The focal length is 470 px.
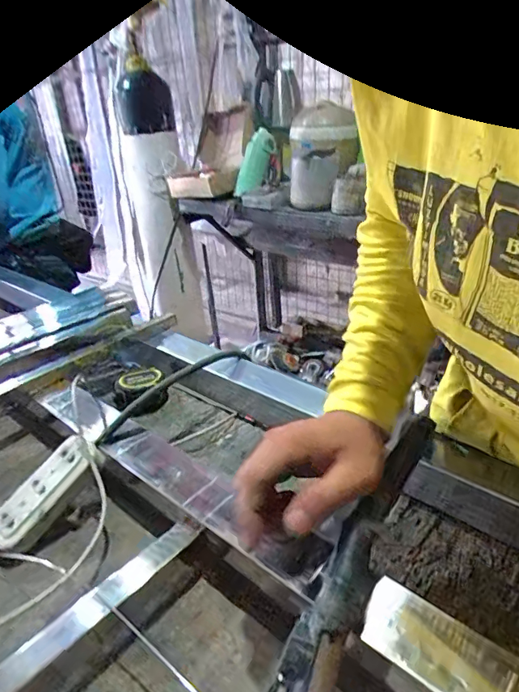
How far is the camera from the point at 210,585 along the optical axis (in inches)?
15.66

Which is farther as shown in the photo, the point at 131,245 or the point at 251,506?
the point at 131,245

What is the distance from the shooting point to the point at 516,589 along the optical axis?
0.38 meters

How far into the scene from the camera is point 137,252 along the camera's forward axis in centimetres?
195.6

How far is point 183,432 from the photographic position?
0.58m

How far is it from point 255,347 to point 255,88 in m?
1.10

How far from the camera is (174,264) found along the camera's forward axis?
192.1 cm

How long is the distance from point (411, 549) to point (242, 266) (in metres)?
1.91

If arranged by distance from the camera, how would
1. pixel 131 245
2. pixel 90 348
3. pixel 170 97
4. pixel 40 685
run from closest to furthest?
pixel 40 685 → pixel 90 348 → pixel 170 97 → pixel 131 245

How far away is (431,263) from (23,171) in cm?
109.3

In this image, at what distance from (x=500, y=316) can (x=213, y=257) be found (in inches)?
79.49

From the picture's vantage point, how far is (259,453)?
35.0cm

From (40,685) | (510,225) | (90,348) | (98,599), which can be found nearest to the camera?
(510,225)

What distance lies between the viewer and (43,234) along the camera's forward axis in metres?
1.19

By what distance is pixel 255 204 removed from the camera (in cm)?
152.8

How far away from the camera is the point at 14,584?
408 mm

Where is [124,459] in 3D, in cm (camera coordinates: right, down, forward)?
(-13.5, 11.4, 46.7)

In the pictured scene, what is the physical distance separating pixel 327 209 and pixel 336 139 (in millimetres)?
263

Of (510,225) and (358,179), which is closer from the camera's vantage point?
(510,225)

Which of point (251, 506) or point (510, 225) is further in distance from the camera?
point (251, 506)

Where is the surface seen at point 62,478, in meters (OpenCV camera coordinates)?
(-0.191, 0.129, 0.453)

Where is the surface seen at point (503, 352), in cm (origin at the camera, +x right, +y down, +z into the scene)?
(14.7, 0.4, 28.2)

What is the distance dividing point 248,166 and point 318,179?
0.988 feet
